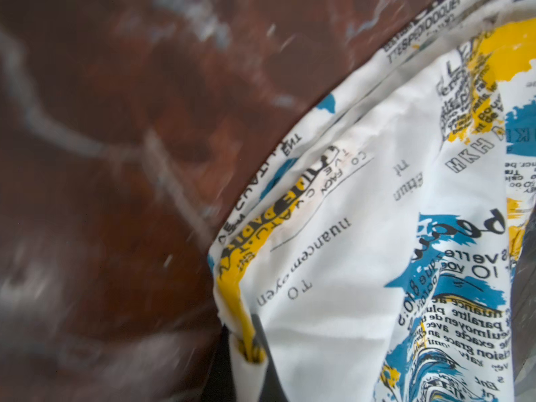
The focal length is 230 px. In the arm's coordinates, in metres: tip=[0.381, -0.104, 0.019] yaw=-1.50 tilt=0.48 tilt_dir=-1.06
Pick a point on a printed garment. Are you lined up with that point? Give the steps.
Printed garment: pixel (486, 102)
Where the gripper would land: (235, 313)
Gap right in the image ≈ 0.125 m
Gap up in the image ≈ 0.088 m
Image right, in the arm's axes = (cos(yaw), sin(yaw)) = (cos(-1.50), sin(-1.50)) = (0.071, -0.997)
Image up, in the arm's axes = (-sin(yaw), cos(yaw)) = (0.997, 0.071)
Move = gap right × image right + gap up × image up = 0.125 × (0.071, -0.997) + 0.088 × (0.997, 0.071) = (0.097, -0.118) m
New position = tip + move = (0.381, -0.104) + (0.097, -0.118) = (0.478, -0.222) m
Distance to move = √(0.097² + (-0.118)²) = 0.153 m
Lined up (within 0.02 m)? 0.153 ≥ 0.02, so no
